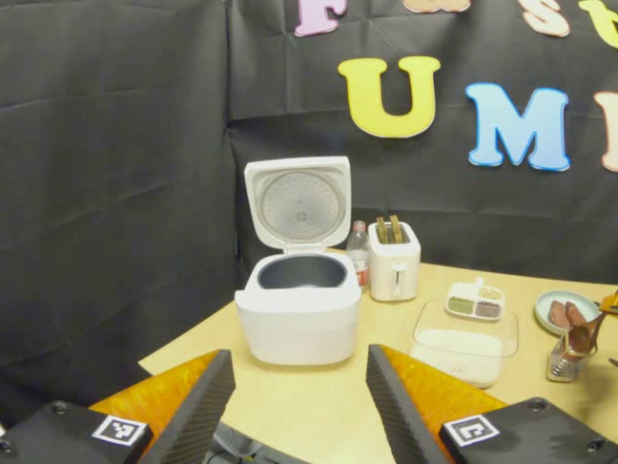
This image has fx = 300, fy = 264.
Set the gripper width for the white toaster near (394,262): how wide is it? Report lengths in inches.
About 5.6 inches.
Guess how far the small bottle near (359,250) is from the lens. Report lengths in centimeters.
About 84.7 centimeters.
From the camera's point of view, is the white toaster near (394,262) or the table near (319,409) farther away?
The white toaster.
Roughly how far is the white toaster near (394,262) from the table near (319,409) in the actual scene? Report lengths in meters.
About 0.466 meters.
